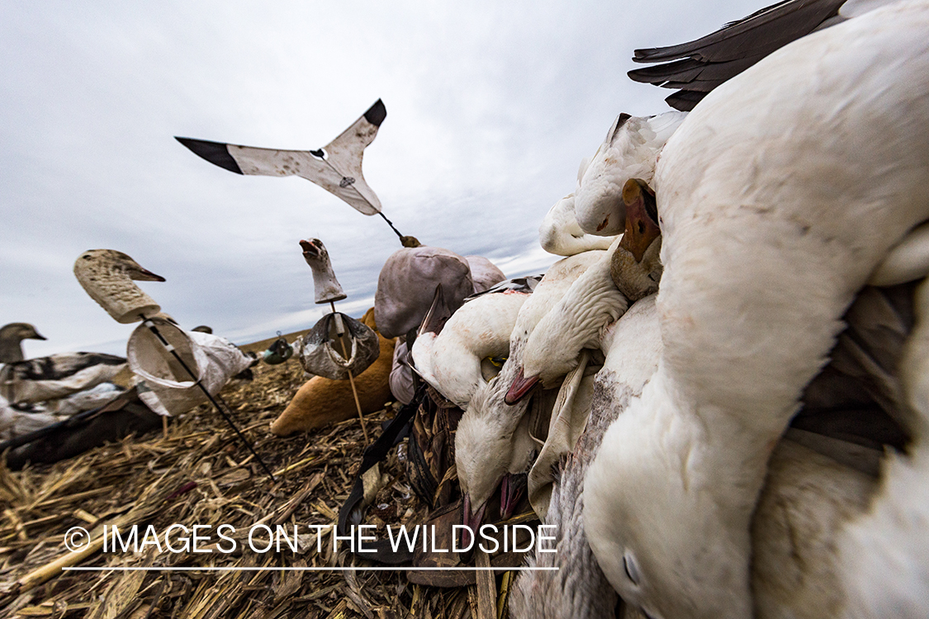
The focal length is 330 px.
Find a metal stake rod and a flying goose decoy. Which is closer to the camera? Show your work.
Metal stake rod: pixel (208, 394), depth ≈ 68.0 cm
Flying goose decoy: pixel (312, 163), depth ≈ 122.3 cm
Compare the depths: 68.0 < 122.3
Answer: metal stake rod
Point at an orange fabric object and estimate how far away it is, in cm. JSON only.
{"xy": [339, 394], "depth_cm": 93.6}
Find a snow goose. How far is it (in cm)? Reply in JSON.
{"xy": [490, 397], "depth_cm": 46.2}
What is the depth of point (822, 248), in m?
0.21
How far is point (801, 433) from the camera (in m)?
0.24
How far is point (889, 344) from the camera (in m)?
0.21
